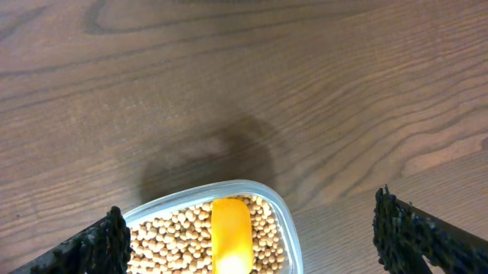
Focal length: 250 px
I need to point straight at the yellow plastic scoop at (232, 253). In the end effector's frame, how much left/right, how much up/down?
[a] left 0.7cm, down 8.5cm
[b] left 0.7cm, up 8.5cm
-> a
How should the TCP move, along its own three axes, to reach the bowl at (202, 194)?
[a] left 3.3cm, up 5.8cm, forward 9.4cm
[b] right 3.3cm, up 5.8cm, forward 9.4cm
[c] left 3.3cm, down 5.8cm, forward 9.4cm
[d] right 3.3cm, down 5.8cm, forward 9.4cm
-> c
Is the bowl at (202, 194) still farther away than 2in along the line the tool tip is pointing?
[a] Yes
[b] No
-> a
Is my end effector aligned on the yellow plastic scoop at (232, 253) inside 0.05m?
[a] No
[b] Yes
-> a
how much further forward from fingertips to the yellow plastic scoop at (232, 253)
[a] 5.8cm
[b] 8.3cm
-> a
